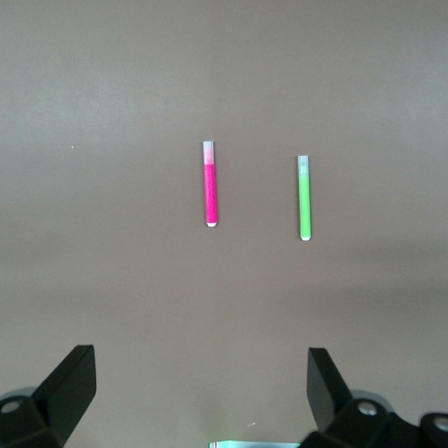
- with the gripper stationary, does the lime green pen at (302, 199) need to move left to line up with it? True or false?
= true
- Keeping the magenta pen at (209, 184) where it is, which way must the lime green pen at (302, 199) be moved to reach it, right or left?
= left
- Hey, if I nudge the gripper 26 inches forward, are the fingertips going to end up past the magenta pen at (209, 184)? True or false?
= true
